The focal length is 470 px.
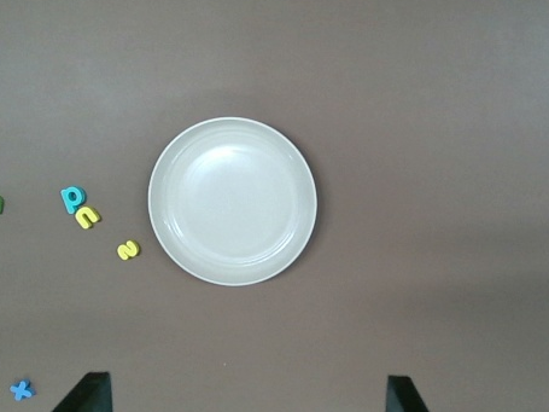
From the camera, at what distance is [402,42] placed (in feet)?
1.746

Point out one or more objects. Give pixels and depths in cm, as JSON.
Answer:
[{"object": "beige plate", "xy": [233, 203], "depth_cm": 56.8}]

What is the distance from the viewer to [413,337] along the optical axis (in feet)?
1.898

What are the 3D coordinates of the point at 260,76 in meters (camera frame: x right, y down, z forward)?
(-0.017, -0.151, 0.549)

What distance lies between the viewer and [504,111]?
0.534 metres

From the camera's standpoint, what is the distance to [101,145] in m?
0.575

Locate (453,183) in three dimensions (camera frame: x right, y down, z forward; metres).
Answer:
(0.212, -0.027, 0.549)

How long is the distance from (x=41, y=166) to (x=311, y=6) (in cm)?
38.0

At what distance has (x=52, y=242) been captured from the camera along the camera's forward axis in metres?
0.598

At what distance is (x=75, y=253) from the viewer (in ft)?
1.961

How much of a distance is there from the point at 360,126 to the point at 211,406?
16.07 inches

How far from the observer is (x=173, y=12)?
547mm

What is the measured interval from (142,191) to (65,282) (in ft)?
0.525

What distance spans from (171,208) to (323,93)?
0.227 m

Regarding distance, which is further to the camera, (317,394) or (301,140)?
(317,394)

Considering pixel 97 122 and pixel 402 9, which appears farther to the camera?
pixel 97 122

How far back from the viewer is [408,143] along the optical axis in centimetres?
54.7
